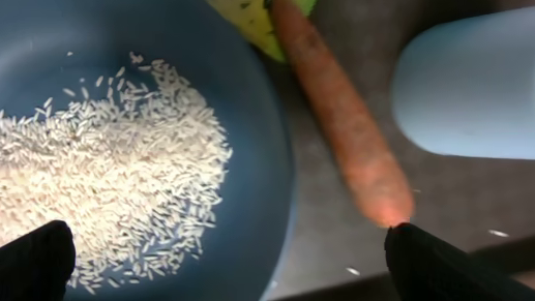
how much further forward from the fingertips to the dark-blue bowl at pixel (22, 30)
[A] 15 centimeters [B] 10 centimeters
Answer: B
how much further forward from the fingertips to the carrot stick
[A] 4 centimeters [B] 17 centimeters [C] 8 centimeters
Answer: C
Does the ray from the fingers go within 4.5 centimeters of the dark-blue bowl?
[A] No [B] Yes
Answer: A
Lateral offset direction of the carrot stick relative to the TCP: left or right?
[A] right [B] left
Answer: A
